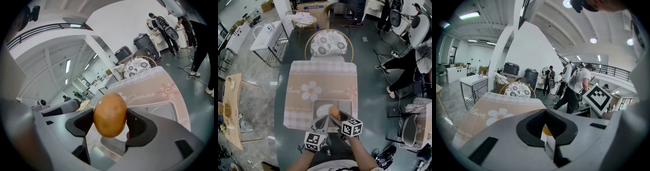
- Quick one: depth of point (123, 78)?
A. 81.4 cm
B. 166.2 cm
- A. 81.4 cm
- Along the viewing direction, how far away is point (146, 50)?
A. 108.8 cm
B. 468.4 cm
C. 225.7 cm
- A. 108.8 cm
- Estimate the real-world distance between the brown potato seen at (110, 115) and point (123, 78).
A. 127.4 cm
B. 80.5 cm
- B. 80.5 cm
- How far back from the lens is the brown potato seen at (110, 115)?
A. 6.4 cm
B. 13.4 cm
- A. 6.4 cm
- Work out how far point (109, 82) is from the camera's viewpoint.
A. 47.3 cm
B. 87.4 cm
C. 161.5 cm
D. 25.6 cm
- C. 161.5 cm
